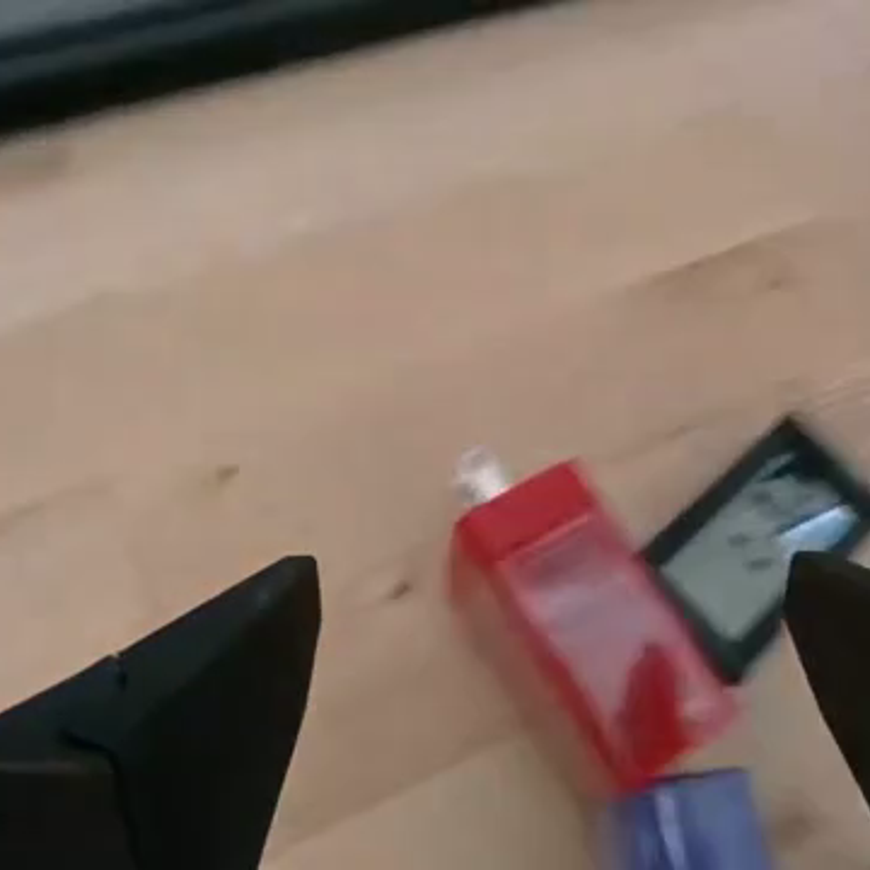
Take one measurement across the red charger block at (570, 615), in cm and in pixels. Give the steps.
Actual size: about 5.4 cm
Edges: (489, 501), (674, 761)
Size in pixels = sqrt((674 - 489)^2 + (761 - 501)^2) = 319 px
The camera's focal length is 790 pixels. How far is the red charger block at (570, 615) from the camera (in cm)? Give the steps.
Depth = focal length * actual size / size in pixels = 790 * 5.4 / 319 = 13.4 cm
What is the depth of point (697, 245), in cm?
22.7
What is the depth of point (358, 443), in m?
0.194
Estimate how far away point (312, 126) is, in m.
0.231
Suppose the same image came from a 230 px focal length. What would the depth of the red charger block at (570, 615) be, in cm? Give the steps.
Depth = focal length * actual size / size in pixels = 230 * 5.4 / 319 = 3.9 cm
